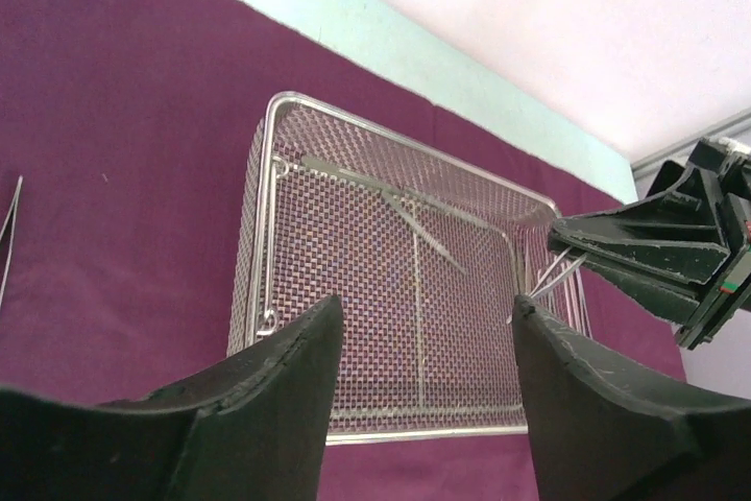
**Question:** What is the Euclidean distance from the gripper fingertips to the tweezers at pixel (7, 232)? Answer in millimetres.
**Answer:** 270 mm

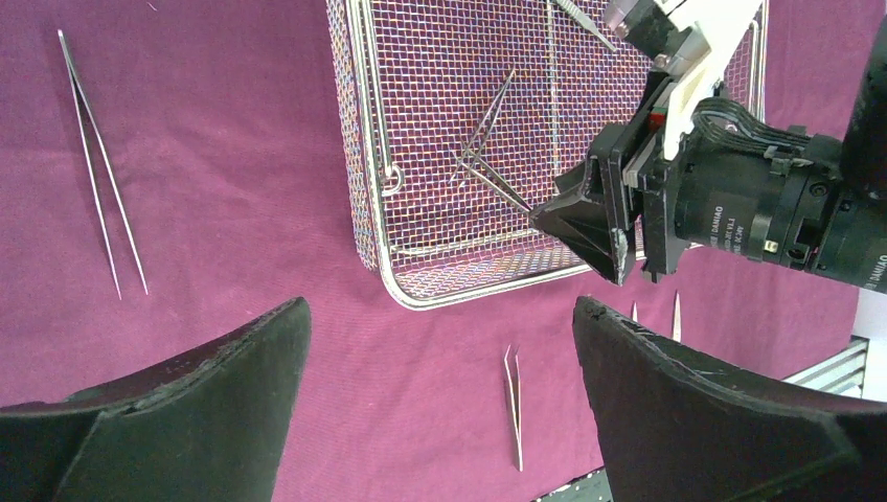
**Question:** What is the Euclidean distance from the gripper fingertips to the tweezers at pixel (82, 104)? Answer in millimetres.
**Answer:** 214 mm

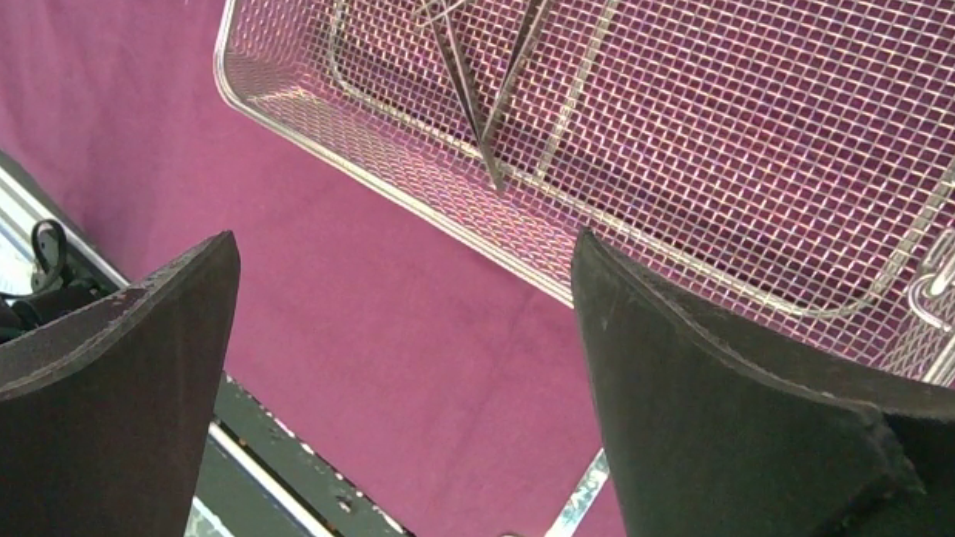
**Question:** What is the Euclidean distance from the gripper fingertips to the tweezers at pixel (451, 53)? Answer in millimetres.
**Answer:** 229 mm

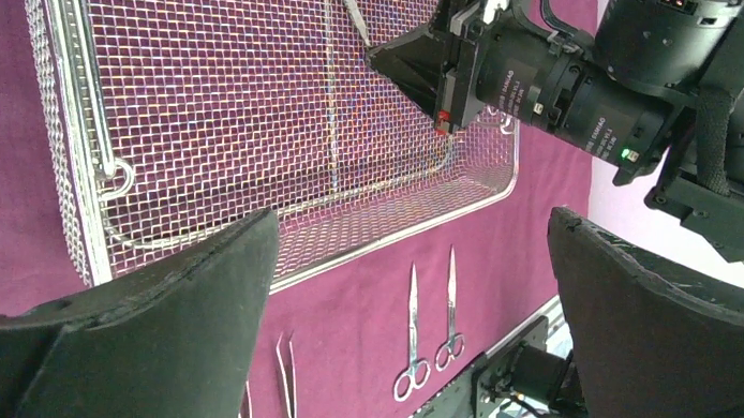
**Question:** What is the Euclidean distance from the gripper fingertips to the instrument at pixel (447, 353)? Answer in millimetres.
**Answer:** 403 mm

